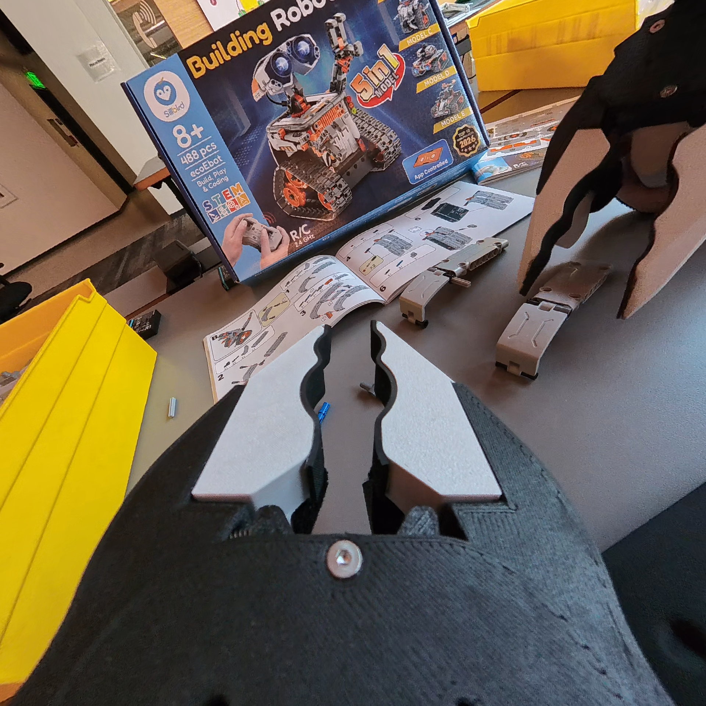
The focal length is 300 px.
The real-world distance between the point at 406,328 and the point at 320,322 is approximately 76 millimetres.
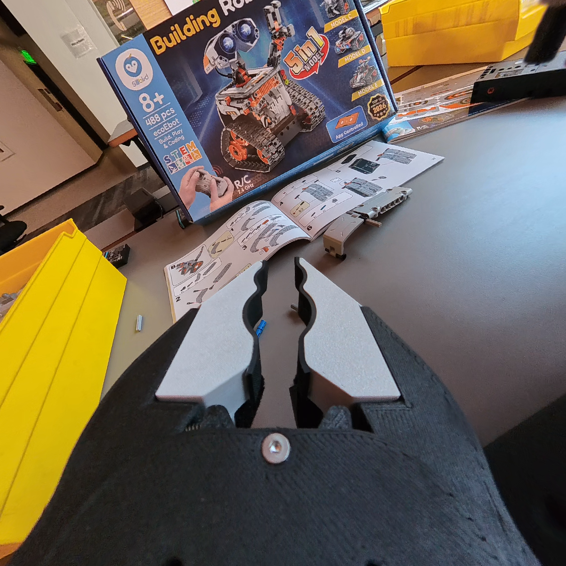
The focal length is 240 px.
The real-world distance between the point at 254,201 and the point at 399,69 is approximately 495 millimetres.
